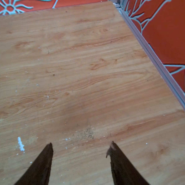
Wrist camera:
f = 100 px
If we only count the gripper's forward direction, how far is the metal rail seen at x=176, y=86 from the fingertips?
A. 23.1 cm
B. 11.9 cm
A.

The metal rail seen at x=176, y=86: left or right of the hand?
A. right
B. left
A.

